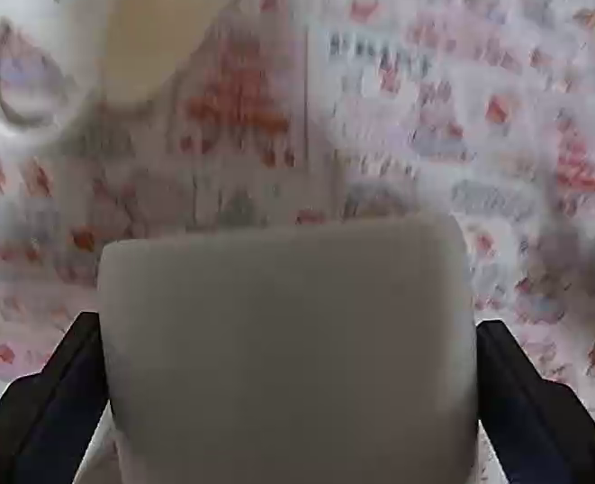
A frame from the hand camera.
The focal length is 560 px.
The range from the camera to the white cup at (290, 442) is 3.6in.
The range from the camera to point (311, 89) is 8.8in.
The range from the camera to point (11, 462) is 2.7in.
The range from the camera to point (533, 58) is 10.9in.
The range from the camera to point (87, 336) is 4.1in.
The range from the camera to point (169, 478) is 3.8in.
